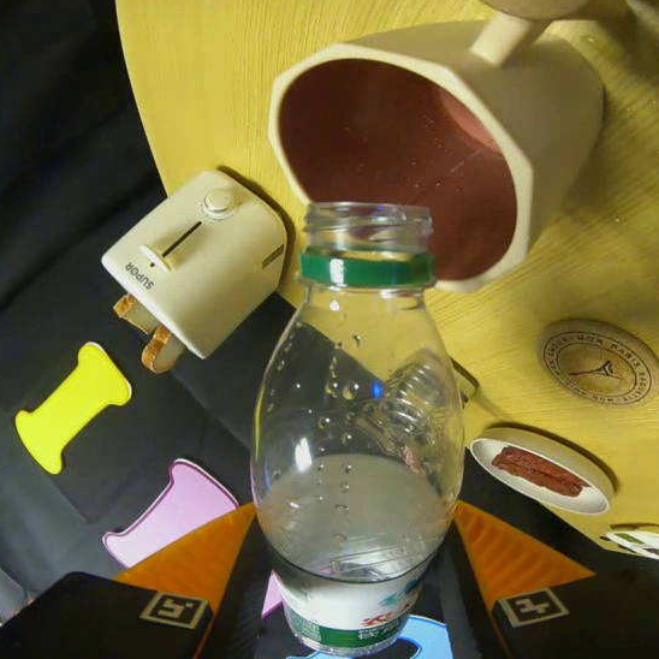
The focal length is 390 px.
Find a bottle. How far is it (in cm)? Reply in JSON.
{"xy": [356, 425], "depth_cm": 8.9}
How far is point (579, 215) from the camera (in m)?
0.17
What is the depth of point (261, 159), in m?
0.32
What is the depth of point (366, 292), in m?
0.09
